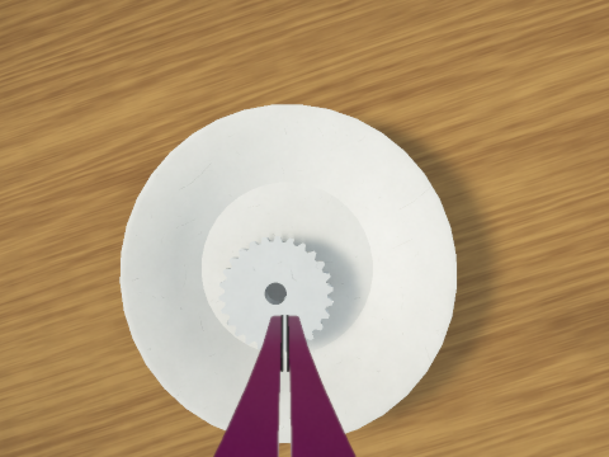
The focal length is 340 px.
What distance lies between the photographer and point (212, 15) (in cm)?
18.4

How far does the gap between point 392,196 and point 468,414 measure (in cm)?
11.7

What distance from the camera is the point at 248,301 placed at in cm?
16.0

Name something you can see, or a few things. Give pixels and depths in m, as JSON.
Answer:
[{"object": "plate", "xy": [311, 202], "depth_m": 0.175}, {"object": "gear", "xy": [265, 271], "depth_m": 0.161}]

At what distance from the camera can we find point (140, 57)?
18.2 centimetres

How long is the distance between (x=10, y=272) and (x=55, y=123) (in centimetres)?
8.5

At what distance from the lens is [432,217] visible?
0.161 meters

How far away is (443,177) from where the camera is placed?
181 millimetres

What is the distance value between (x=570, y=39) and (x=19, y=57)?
300 mm

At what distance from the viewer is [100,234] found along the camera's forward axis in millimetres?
177

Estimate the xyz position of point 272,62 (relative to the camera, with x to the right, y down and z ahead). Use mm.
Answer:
(-18, -90, 183)

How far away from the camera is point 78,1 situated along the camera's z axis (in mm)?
183

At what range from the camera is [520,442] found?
175mm

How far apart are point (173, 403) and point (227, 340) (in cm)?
4.6

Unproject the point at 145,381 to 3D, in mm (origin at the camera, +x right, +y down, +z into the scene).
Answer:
(-84, 81, 173)
